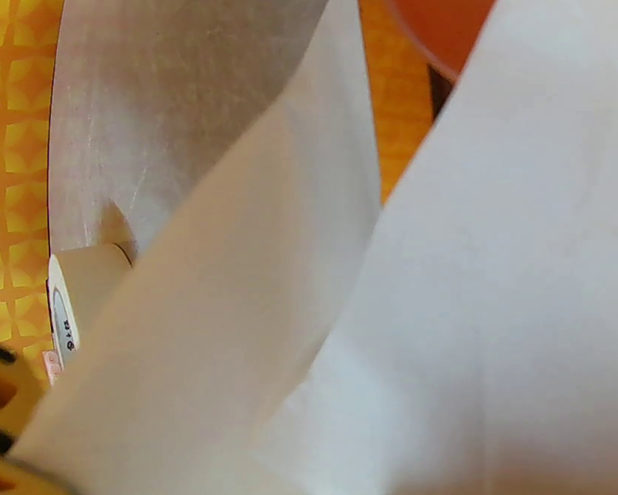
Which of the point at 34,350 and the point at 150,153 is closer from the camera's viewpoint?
the point at 150,153

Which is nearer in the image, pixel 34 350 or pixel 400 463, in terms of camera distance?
pixel 400 463

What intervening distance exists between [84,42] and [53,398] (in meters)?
0.318

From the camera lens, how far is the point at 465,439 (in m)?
0.063

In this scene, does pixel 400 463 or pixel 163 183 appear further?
pixel 163 183

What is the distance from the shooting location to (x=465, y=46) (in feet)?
0.187

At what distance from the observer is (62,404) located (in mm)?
76

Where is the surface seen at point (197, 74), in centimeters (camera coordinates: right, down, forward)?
(-3.8, -5.8, 15.8)

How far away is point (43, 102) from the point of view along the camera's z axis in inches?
20.06

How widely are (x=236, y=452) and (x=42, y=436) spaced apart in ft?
0.144

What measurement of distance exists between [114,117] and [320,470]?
218 millimetres

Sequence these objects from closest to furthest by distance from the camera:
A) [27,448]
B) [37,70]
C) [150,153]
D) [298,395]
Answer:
[27,448], [298,395], [150,153], [37,70]

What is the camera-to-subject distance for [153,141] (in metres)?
0.197

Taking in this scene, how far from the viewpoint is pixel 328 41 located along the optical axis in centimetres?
9.8

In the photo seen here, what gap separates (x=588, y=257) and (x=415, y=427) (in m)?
0.038

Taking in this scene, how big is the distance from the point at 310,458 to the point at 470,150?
68mm

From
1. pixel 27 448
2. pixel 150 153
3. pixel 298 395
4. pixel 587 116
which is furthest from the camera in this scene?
pixel 150 153

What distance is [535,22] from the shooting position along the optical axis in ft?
0.154

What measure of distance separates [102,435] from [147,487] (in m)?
0.016

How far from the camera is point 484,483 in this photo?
0.060 meters

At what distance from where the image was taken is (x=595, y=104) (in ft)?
0.145

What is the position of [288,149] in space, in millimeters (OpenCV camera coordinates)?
(-5, -21, 107)

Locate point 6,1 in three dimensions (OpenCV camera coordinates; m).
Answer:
(-0.351, -0.281, 0.427)
